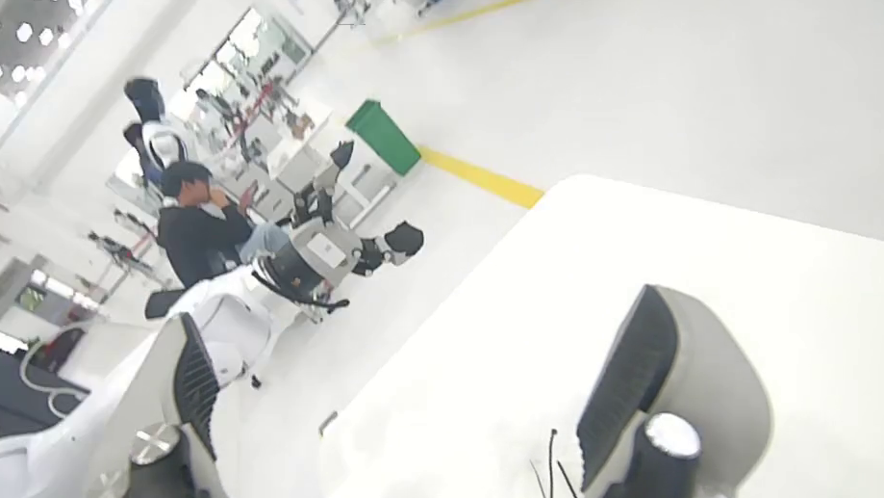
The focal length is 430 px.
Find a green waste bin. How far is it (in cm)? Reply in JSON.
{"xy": [371, 125], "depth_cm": 264.1}
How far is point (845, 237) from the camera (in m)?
0.36
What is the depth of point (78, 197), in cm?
576.3
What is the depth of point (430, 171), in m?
2.59
